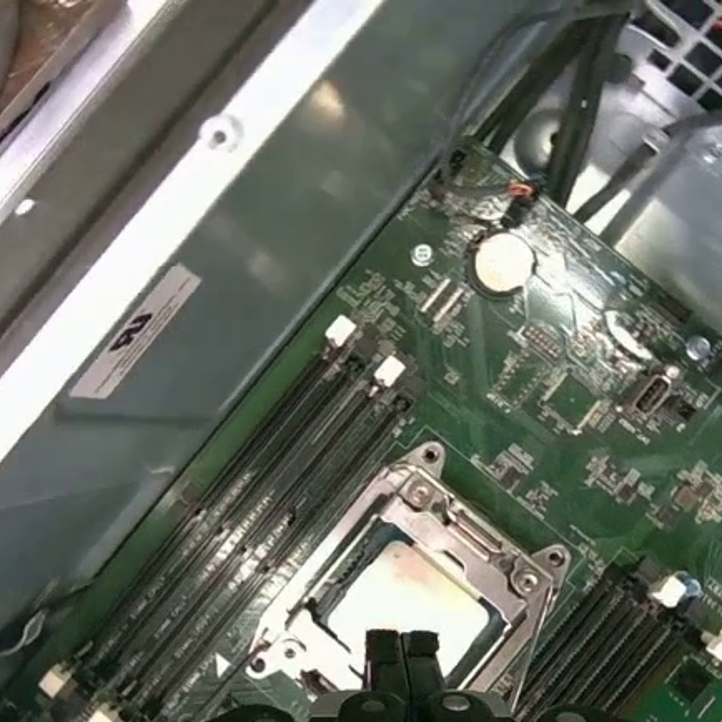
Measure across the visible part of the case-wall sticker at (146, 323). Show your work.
True size ≈ 3.0 cm
Edge pixels: (85, 398), (189, 272)
Apparent size = √((189 − 85)² + (398 − 272)²) = 163 px
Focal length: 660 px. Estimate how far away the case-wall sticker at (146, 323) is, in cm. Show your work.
Depth = focal length × true size ÷ apparent size = 660 × 3.0 ÷ 163 = 12.1 cm
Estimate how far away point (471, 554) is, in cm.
22.1
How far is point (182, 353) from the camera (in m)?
0.150
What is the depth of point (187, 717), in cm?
22.8
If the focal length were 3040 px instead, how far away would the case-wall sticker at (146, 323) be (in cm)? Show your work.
Depth = focal length × true size ÷ apparent size = 3040 × 3.0 ÷ 163 = 56.0 cm
